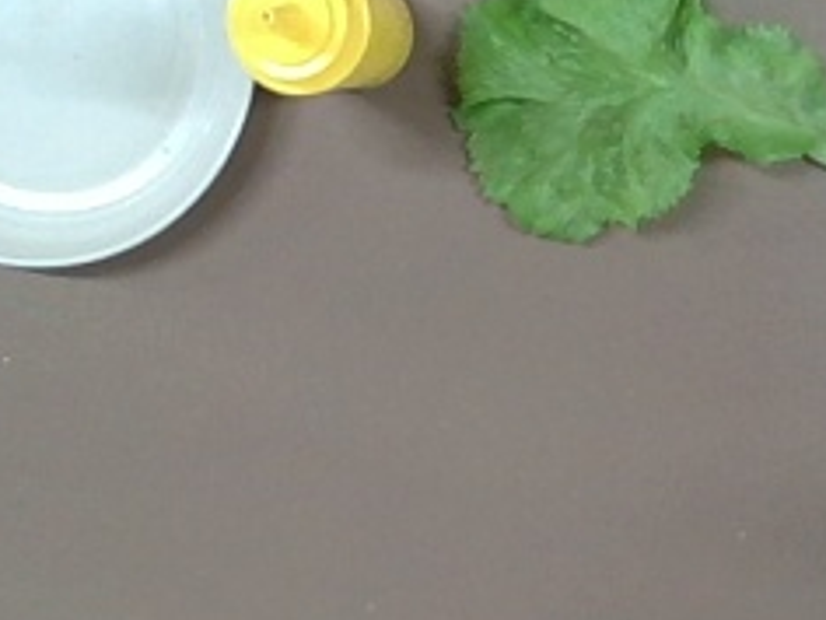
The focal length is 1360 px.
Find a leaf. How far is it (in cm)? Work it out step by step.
Pixel: (600, 75)
Endpoints: (463, 131), (797, 40)
Apparent size = √((797 − 463)² + (131 − 40)²) = 346 px
Actual size ≈ 14.4 cm
Distance from the camera = focal length × actual size ÷ apparent size = 1360 × 14.4 ÷ 346 = 56.6 cm
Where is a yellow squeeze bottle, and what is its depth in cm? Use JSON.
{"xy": [313, 22], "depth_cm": 43.0}
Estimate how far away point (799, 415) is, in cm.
60.2
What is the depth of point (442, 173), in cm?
59.0
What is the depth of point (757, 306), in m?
0.594
